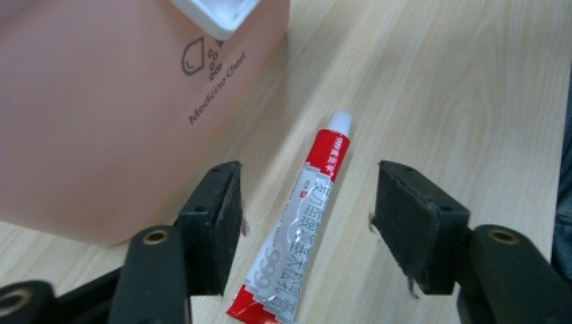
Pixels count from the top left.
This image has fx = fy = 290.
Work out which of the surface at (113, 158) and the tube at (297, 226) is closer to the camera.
The surface at (113, 158), by the look of it.
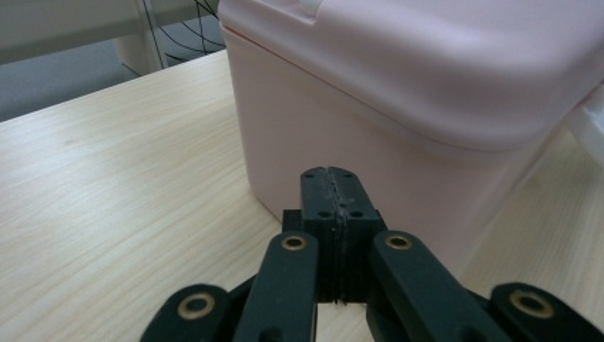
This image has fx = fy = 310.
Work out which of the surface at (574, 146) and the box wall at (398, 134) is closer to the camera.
The box wall at (398, 134), by the look of it.
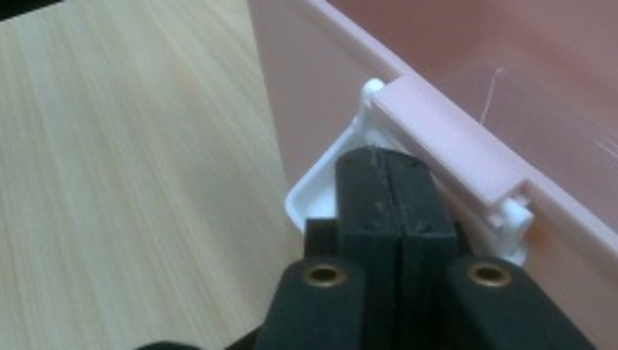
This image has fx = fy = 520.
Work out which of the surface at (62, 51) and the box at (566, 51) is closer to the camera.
The box at (566, 51), by the look of it.
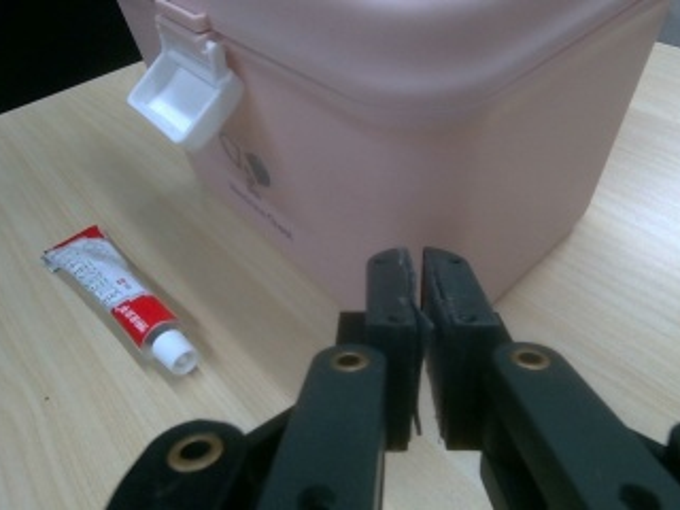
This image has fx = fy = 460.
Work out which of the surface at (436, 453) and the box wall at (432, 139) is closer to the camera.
The box wall at (432, 139), by the look of it.
